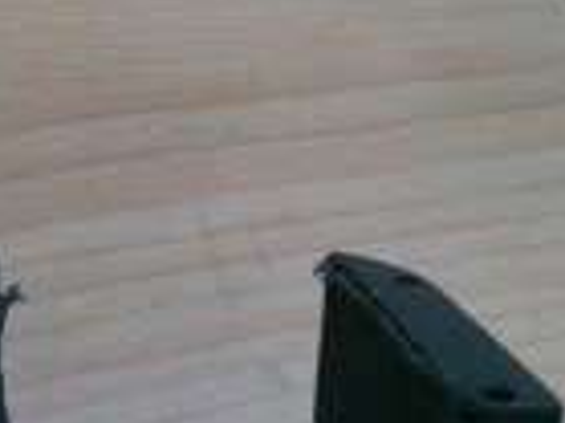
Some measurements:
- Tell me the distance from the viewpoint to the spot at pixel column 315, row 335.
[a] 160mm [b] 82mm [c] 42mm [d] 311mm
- a
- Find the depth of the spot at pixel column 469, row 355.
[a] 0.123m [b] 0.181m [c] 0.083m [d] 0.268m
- c
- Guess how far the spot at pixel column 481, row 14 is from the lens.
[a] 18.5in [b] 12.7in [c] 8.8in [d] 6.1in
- c
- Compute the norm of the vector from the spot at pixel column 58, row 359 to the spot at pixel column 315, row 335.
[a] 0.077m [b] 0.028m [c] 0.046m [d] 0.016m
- c
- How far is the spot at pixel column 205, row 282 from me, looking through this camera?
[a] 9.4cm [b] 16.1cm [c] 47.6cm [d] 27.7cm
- b
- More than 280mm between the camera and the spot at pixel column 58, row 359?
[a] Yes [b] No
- b
